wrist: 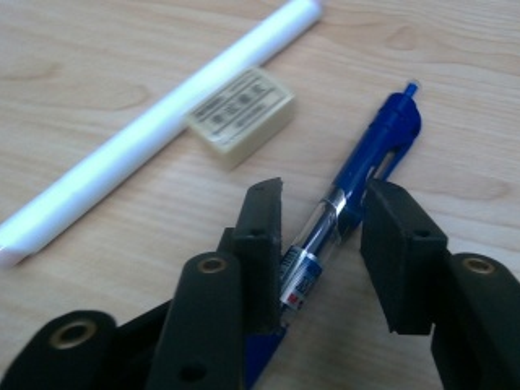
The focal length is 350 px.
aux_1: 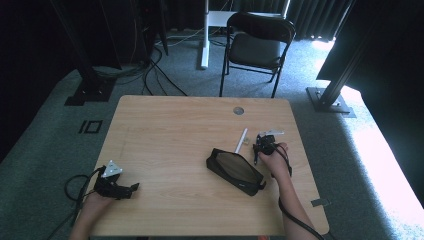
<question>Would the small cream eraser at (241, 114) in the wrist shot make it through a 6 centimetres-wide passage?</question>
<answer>yes</answer>
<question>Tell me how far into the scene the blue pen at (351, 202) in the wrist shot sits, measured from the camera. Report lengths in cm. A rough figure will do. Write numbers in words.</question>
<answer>ten centimetres</answer>
